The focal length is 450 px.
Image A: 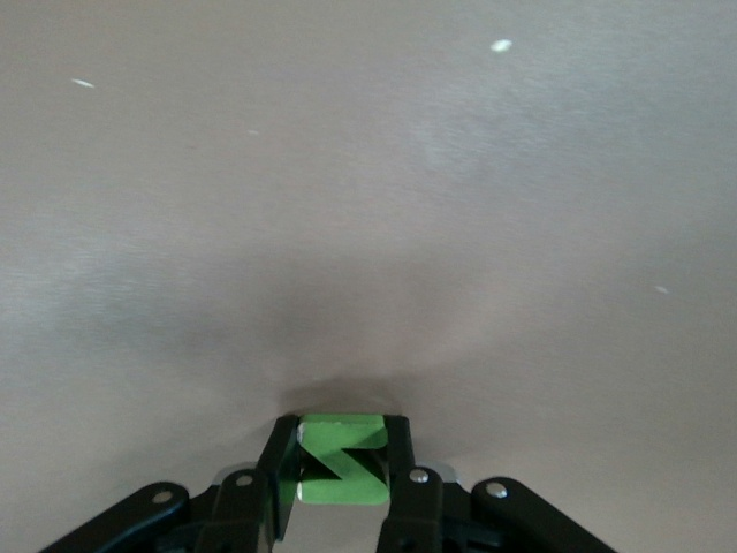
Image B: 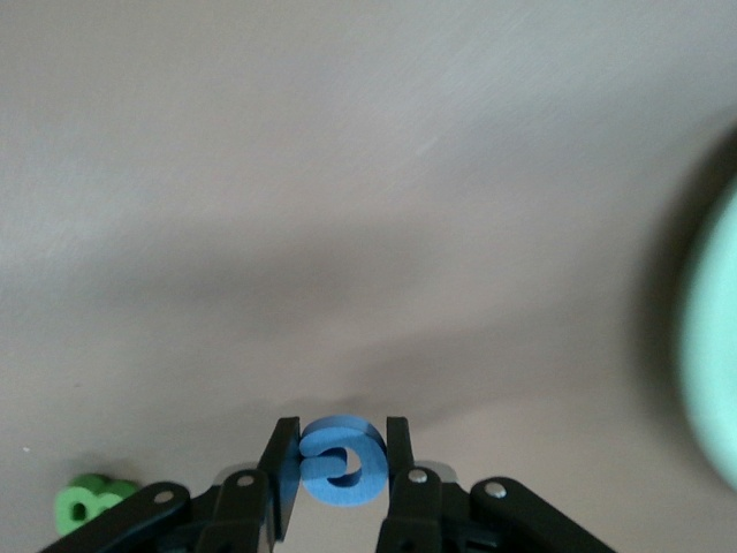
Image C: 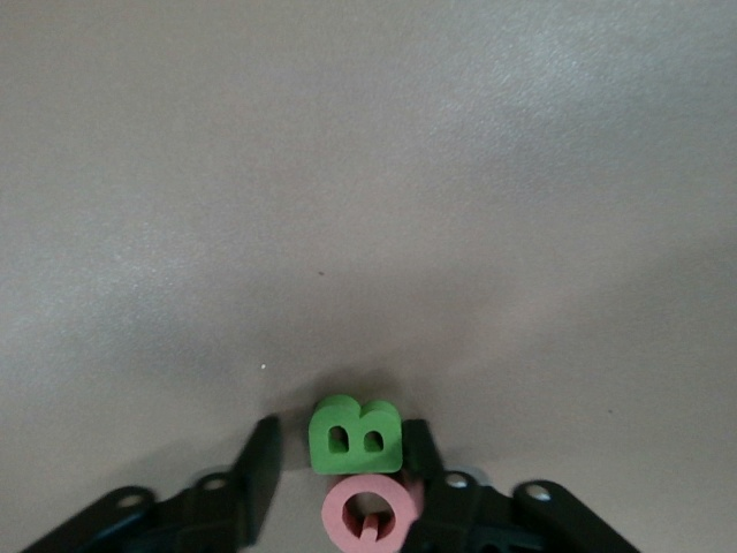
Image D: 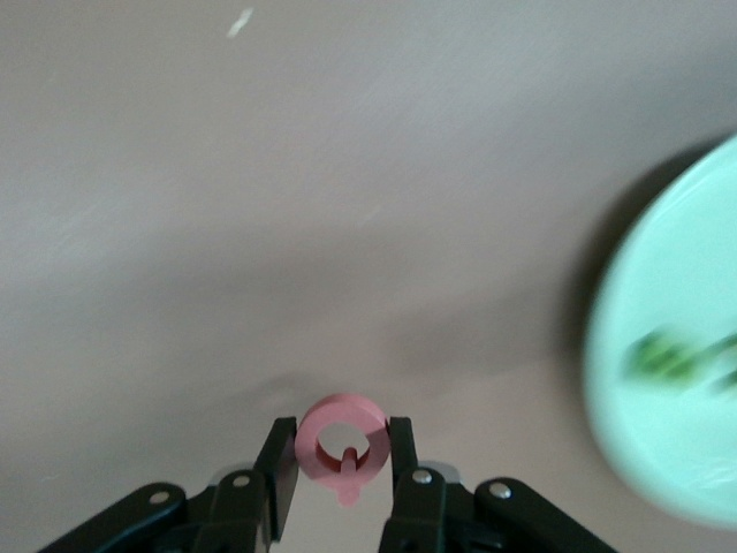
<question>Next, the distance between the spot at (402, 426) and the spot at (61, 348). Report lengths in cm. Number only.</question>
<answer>17.4</answer>
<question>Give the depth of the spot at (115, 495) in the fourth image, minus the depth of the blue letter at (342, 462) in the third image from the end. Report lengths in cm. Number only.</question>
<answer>8.7</answer>
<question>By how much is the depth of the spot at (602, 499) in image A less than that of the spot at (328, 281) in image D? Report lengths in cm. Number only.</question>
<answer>5.0</answer>
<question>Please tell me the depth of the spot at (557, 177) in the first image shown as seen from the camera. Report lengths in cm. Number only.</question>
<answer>14.8</answer>
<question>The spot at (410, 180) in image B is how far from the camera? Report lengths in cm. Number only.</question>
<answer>17.6</answer>
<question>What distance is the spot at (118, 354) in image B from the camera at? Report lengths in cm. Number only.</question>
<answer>18.6</answer>
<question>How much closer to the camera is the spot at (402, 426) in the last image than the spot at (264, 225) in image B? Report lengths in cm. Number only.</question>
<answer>2.9</answer>
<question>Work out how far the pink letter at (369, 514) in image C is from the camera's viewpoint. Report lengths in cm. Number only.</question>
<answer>15.6</answer>
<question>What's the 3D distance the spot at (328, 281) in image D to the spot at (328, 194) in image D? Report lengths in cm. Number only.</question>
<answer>4.1</answer>
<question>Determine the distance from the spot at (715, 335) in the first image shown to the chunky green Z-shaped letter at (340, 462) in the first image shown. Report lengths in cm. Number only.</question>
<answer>13.8</answer>
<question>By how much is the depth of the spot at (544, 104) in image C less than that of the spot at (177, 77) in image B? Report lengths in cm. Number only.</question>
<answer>2.7</answer>
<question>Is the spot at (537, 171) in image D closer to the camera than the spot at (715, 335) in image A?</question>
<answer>nope</answer>
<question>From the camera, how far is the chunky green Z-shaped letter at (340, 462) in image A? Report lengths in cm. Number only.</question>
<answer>14.9</answer>
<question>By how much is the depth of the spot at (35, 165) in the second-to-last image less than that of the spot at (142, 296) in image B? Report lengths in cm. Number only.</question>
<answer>3.3</answer>
